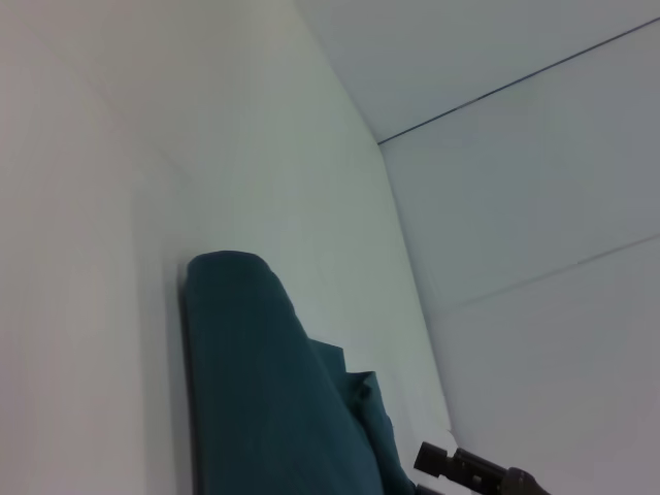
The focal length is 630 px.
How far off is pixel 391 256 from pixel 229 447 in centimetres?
67.0

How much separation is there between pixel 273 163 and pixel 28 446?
0.40 m

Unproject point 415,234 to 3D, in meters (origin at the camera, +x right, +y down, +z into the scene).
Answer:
(0.161, -0.030, 1.098)

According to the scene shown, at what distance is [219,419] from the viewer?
307mm

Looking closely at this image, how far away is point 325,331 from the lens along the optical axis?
54.8 centimetres

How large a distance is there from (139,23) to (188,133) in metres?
0.08

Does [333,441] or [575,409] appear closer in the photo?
[333,441]

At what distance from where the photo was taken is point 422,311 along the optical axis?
3.364 ft

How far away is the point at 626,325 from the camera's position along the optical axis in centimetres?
85.6

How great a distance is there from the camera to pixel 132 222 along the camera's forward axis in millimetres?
334

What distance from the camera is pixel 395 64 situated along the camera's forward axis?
1067mm

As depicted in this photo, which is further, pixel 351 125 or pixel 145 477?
pixel 351 125

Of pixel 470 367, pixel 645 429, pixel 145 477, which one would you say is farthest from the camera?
pixel 470 367

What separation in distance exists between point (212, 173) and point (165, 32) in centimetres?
11.5

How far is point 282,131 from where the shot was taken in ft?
2.15

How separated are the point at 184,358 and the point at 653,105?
0.91 m

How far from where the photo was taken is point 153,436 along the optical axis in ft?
0.94

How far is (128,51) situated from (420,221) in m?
0.76

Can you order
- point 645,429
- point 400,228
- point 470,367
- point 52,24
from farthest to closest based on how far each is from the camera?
1. point 400,228
2. point 470,367
3. point 645,429
4. point 52,24

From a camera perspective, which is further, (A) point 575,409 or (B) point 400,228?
(B) point 400,228

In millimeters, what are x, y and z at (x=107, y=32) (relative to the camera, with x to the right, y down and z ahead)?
(-132, -135, 389)

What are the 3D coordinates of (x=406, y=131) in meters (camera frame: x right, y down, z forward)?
(0.160, -0.230, 1.201)

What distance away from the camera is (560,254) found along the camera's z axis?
946 millimetres
